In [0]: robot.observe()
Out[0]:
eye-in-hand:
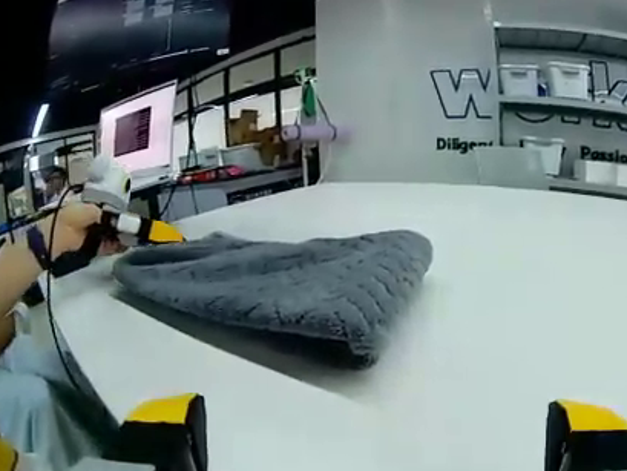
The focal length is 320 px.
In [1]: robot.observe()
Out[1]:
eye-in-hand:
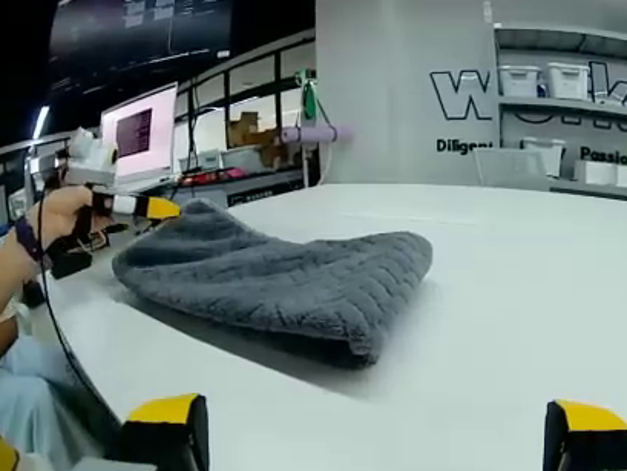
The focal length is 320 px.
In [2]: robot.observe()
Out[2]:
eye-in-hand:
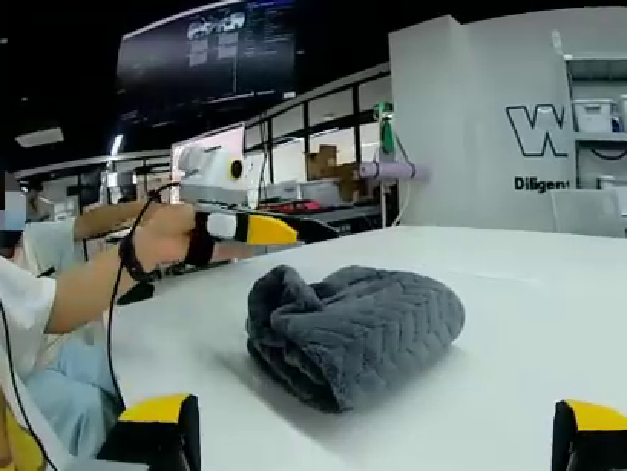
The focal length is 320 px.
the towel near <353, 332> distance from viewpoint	233 millimetres
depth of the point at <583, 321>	263 millimetres
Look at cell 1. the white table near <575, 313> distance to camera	197 millimetres
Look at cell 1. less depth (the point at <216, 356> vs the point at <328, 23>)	the point at <216, 356>
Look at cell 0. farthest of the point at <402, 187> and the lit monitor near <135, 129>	the point at <402, 187>
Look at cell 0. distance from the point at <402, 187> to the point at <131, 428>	894 millimetres
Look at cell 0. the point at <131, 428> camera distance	72 millimetres
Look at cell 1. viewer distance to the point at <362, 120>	2678 millimetres
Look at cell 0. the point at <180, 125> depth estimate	4622 millimetres
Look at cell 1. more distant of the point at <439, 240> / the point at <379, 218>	the point at <379, 218>
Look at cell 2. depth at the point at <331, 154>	2959 millimetres
